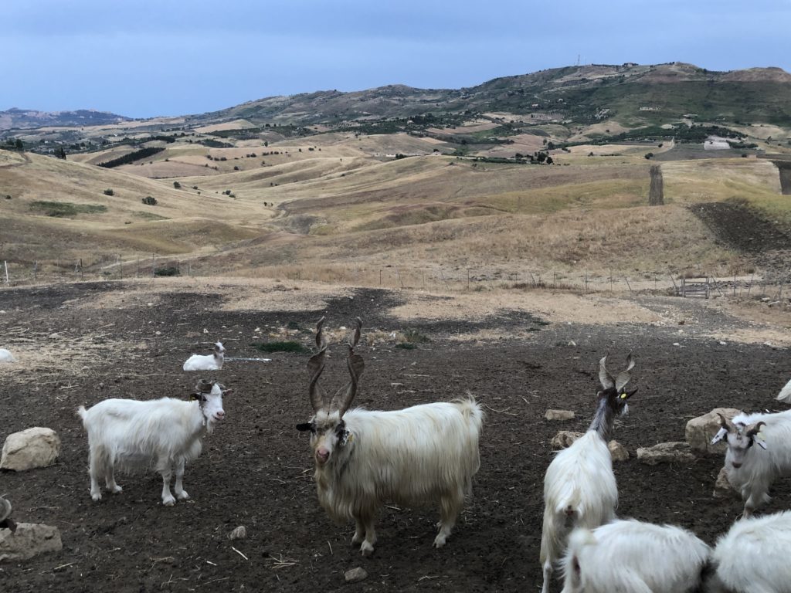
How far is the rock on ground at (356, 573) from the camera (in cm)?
604.7
